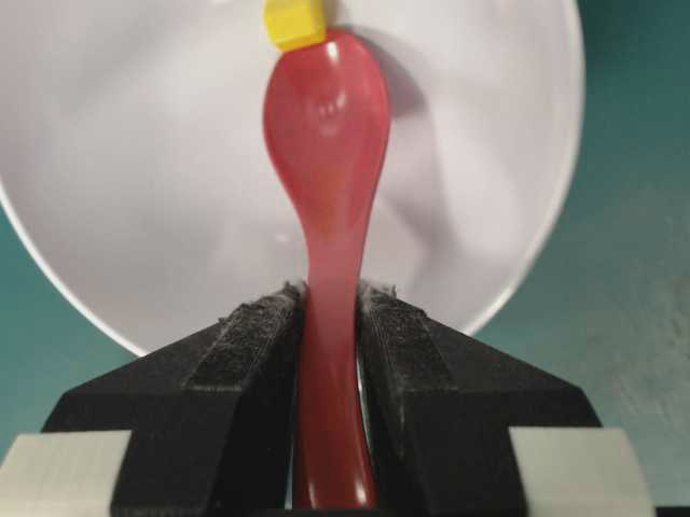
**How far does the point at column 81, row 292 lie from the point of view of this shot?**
19.2cm

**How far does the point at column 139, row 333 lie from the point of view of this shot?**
19.4cm

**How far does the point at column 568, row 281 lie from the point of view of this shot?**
22.7cm

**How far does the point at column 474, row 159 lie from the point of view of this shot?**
18.9cm

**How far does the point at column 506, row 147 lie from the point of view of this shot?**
17.7cm

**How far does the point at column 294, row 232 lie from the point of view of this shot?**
21.7cm

